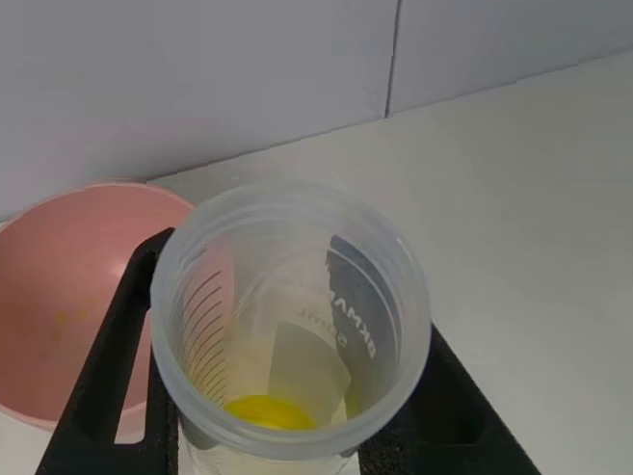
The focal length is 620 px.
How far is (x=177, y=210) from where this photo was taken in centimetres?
34.8

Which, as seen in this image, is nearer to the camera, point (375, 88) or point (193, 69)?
point (193, 69)

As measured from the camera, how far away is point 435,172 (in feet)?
1.535

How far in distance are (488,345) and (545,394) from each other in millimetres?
40

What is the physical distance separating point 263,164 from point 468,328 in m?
0.189

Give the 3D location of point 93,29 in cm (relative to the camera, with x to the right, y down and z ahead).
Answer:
(-12.8, -12.1, 34.9)

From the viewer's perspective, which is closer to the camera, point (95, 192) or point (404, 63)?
point (95, 192)

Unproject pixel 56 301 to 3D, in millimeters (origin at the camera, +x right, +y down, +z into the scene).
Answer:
(-164, 40, 371)

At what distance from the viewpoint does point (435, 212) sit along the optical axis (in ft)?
1.464

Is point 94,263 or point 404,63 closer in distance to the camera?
point 94,263

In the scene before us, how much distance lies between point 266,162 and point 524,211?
0.181 m

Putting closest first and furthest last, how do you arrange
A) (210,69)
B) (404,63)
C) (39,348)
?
(39,348) < (210,69) < (404,63)

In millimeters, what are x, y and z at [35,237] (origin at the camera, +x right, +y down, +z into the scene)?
(-169, -1, 353)

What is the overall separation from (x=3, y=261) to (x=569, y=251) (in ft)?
1.149

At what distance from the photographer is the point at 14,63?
0.344 m

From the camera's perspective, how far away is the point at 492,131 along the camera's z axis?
49.1 cm

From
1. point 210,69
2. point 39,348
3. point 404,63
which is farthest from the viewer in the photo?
point 404,63

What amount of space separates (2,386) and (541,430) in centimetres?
29.1

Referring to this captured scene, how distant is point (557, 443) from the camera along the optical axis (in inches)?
13.80

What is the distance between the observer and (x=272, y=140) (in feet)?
1.565

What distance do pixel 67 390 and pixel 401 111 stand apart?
1.059ft

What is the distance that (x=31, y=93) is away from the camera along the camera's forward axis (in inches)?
14.32

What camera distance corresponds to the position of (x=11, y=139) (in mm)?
382
